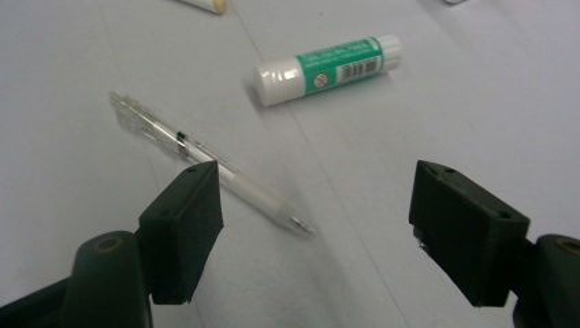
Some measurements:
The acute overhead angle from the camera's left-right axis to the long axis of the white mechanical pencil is 33 degrees.
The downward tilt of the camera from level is 67 degrees.
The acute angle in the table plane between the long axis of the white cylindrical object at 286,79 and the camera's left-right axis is 21 degrees.
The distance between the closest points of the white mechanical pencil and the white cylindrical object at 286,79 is 0.04 metres.
